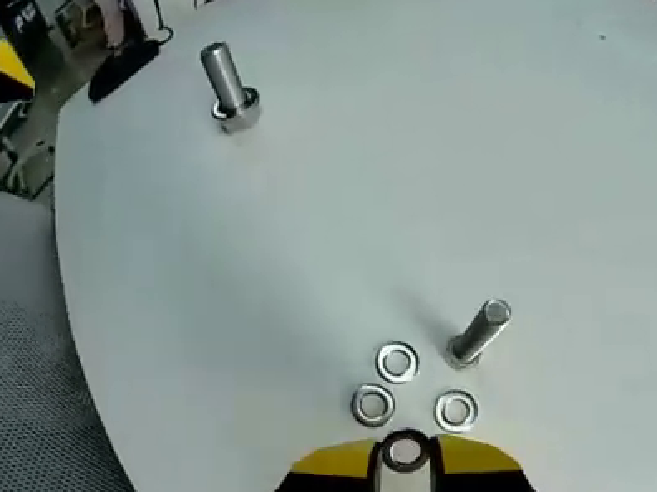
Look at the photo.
Q1. Which of the thicker stud near (228, 86) and the slim threaded stud near (478, 333) is at the front, depth-wise?
A1. The slim threaded stud

Q2. The steel washer near (405, 449) vs the white round table near (616, 173): is the first one nearer the camera? (yes/no)
A2. Yes

Q3. I want to know how far the point at (262, 428) is from the camera.
A3. About 5.7 in

Q4. From where the camera stands, is the point at (322, 454) or the point at (500, 123) closer?
A4. The point at (322, 454)

Q5. Say which is nearer to the lens: the point at (488, 418) or the point at (340, 184).
A5. The point at (488, 418)

Q6. Less than 10 in from the camera: is that where the point at (581, 476) is? (yes/no)
A6. Yes

Q7. Depth reading at the point at (651, 128)?
A7. About 7.6 in

